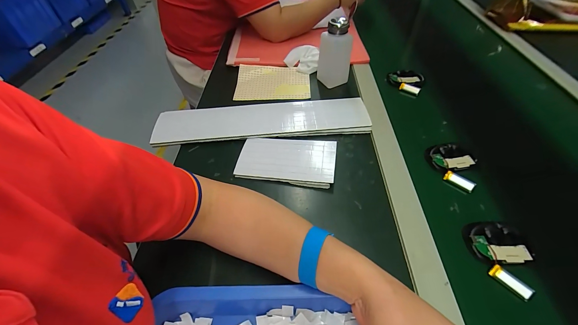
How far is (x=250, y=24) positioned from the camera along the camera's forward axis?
68.2cm

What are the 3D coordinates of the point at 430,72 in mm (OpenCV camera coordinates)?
(578, -370, 1010)

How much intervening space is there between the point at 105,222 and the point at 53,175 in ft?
0.166

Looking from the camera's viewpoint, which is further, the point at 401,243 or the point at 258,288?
the point at 401,243

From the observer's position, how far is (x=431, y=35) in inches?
42.10

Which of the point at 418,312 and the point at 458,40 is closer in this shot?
the point at 418,312

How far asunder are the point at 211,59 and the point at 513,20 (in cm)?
91.4

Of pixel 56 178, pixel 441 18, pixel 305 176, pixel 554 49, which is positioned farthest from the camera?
pixel 554 49

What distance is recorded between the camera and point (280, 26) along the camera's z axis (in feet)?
2.277

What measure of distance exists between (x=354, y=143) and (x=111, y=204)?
0.368 metres

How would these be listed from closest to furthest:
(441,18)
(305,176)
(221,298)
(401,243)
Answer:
1. (221,298)
2. (401,243)
3. (305,176)
4. (441,18)

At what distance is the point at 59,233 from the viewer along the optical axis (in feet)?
0.507

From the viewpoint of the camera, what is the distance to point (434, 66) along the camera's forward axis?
993mm

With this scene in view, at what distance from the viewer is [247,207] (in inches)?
11.27

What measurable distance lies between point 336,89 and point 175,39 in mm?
527

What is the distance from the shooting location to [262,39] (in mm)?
692

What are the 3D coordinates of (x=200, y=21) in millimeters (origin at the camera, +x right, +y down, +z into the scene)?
(-254, -407, 713)

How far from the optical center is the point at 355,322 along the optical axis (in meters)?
0.267

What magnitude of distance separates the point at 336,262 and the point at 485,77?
0.985 meters

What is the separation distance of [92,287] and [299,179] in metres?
0.274

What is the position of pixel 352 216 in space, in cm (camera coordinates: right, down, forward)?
(9.3, 7.9, 35.8)

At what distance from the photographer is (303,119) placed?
470 millimetres
